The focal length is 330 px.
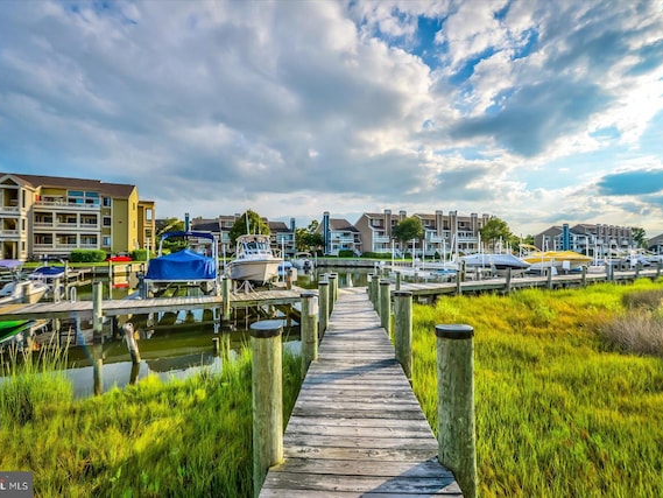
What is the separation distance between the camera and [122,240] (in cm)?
3886

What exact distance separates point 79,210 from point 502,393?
146 ft

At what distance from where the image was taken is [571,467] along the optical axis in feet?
10.8

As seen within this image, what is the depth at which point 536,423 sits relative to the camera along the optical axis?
4.10m

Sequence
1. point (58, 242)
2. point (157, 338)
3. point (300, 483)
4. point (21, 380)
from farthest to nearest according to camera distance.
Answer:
point (58, 242) → point (157, 338) → point (21, 380) → point (300, 483)

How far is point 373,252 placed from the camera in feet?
192

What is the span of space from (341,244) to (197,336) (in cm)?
5188

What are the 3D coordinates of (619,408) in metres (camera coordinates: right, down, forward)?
(3.88, 2.16, 4.52)

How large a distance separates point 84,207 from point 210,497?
43.3 m

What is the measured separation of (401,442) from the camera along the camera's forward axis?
3027 mm

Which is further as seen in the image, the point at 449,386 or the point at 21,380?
the point at 21,380

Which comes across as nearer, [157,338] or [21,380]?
[21,380]

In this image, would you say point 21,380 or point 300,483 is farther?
point 21,380

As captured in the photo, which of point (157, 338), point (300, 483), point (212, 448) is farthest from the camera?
point (157, 338)

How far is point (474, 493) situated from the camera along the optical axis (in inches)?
97.9

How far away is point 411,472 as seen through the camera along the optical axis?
2.60 m

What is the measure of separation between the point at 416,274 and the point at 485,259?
166 inches

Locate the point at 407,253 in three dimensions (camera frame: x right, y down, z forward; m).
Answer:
(13.82, 0.93, 60.44)

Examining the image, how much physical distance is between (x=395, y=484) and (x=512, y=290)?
1685 cm

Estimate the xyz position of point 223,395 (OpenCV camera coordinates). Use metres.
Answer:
(-1.79, 2.44, 5.41)

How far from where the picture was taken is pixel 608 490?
117 inches

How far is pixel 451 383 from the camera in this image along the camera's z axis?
2.53 meters

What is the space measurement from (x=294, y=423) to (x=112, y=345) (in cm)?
954
